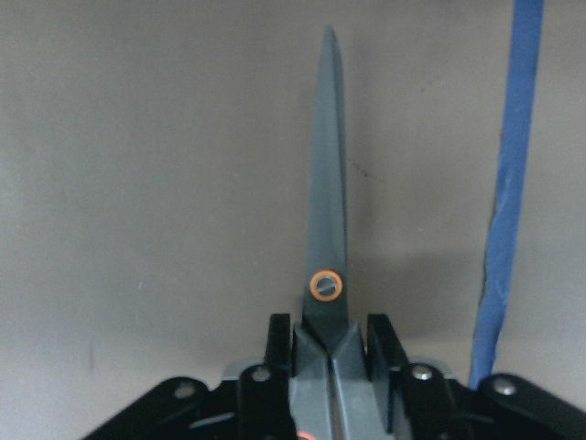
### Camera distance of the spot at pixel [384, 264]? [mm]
roughly 157 millimetres

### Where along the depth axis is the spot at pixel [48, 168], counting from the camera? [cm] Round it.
roughly 15 centimetres

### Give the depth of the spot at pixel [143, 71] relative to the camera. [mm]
roughly 142 millimetres

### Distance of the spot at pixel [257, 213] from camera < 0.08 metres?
no

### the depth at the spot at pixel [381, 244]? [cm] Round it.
roughly 16 centimetres

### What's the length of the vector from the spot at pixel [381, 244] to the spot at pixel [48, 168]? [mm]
roughly 122 millimetres

